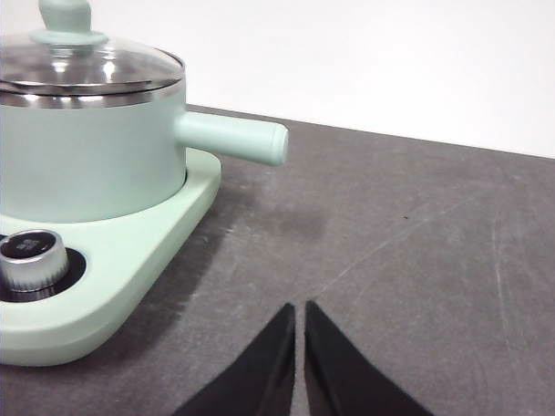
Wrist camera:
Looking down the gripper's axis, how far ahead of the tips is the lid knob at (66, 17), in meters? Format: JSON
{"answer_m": 0.200}
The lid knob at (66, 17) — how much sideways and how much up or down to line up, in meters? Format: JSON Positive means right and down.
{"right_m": -0.155, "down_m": -0.097}
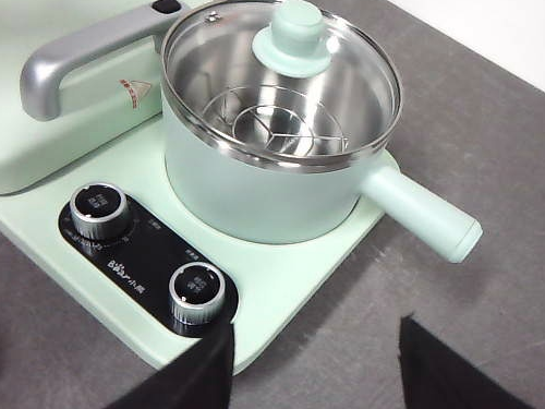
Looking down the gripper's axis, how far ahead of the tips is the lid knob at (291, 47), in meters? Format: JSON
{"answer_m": 0.203}
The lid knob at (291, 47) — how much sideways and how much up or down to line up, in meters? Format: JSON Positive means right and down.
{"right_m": -0.015, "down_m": -0.061}
